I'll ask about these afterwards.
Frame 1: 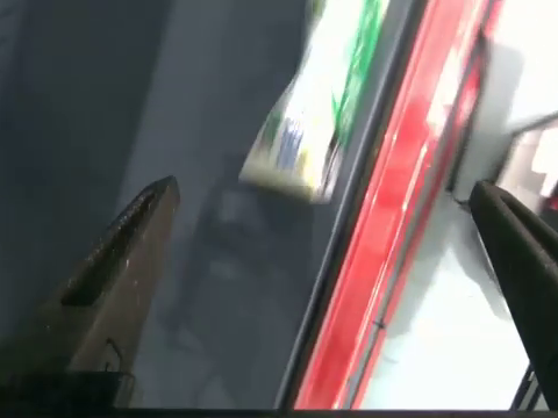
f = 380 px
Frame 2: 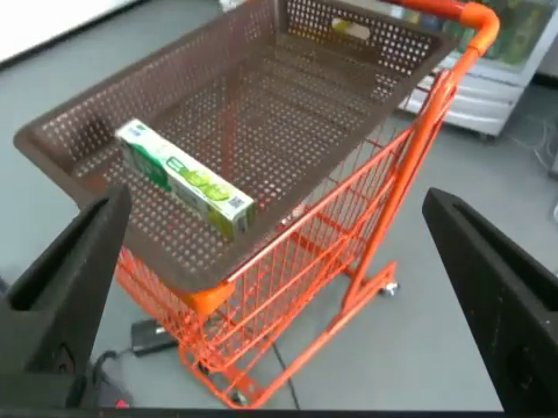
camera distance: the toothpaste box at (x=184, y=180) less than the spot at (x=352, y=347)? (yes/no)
Yes
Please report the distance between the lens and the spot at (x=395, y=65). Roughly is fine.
61 cm
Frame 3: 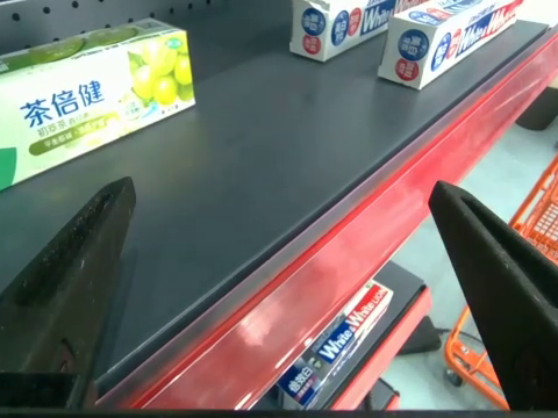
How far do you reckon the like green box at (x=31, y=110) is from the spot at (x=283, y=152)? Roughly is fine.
14 cm
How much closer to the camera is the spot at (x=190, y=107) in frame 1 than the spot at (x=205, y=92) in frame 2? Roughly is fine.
34 cm
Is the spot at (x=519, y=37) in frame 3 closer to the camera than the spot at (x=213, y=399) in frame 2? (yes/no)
Yes
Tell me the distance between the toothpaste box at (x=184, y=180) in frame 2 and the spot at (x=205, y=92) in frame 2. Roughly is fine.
21 cm
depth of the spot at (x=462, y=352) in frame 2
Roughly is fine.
113 cm
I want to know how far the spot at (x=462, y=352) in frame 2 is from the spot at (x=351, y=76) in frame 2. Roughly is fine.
92 cm
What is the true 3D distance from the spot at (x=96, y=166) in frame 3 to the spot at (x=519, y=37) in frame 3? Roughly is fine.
39 cm
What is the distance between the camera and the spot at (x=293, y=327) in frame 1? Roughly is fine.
22 cm
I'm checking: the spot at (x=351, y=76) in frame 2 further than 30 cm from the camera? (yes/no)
Yes
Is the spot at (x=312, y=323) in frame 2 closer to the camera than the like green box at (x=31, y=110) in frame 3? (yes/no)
No
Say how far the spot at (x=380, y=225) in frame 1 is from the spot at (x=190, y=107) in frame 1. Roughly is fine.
14 cm
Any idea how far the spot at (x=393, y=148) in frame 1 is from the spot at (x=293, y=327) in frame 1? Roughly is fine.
12 cm
